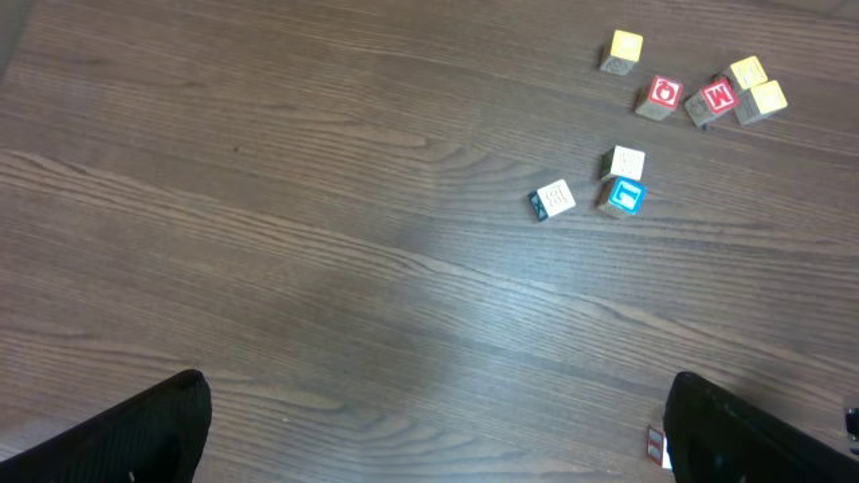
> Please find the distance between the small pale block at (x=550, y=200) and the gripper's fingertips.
roughly 360 mm
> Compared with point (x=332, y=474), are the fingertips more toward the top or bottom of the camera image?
top
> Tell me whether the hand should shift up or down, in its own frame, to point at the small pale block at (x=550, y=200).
down
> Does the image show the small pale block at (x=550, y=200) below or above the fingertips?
above
